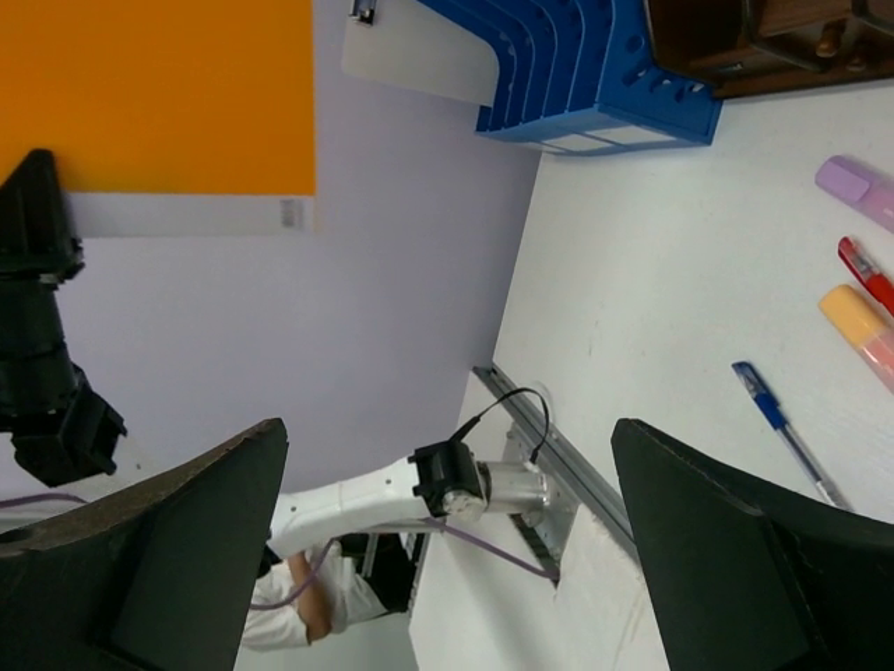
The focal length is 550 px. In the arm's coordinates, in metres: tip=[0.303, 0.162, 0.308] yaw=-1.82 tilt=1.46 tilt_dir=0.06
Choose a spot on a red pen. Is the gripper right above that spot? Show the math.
Red pen: at (870, 276)
Spot straight below the gripper: right of the picture
Error right in the picture ≈ -0.054 m
Error up in the picture ≈ 0.135 m
Picture right, in the arm's axes = (cos(yaw), sin(yaw)) = (cos(-1.82), sin(-1.82)) = (-0.247, -0.969)
Picture up, in the arm's axes = (-sin(yaw), cos(yaw)) = (0.969, -0.247)
Move = error right × picture right + error up × picture up = -0.054 × (-0.247, -0.969) + 0.135 × (0.969, -0.247) = (0.144, 0.019) m
New position = tip + move = (0.303, 0.162) + (0.144, 0.019) = (0.447, 0.181) m
Length of the move = √(0.144² + 0.019²) = 0.145 m
Lined up (within 0.02 m)? 0.145 ≥ 0.02, so no
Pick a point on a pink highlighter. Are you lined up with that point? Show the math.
Pink highlighter: at (861, 188)
Spot straight below the gripper: right of the picture
Error right in the picture ≈ -0.037 m
Error up in the picture ≈ 0.189 m
Picture right, in the arm's axes = (cos(yaw), sin(yaw)) = (cos(-1.82), sin(-1.82)) = (-0.247, -0.969)
Picture up, in the arm's axes = (-sin(yaw), cos(yaw)) = (0.969, -0.247)
Move = error right × picture right + error up × picture up = -0.037 × (-0.247, -0.969) + 0.189 × (0.969, -0.247) = (0.192, -0.011) m
New position = tip + move = (0.303, 0.162) + (0.192, -0.011) = (0.495, 0.151) m
Length of the move = √(0.192² + (-0.011)²) = 0.192 m
Lined up (within 0.02 m)? 0.192 ≥ 0.02, so no
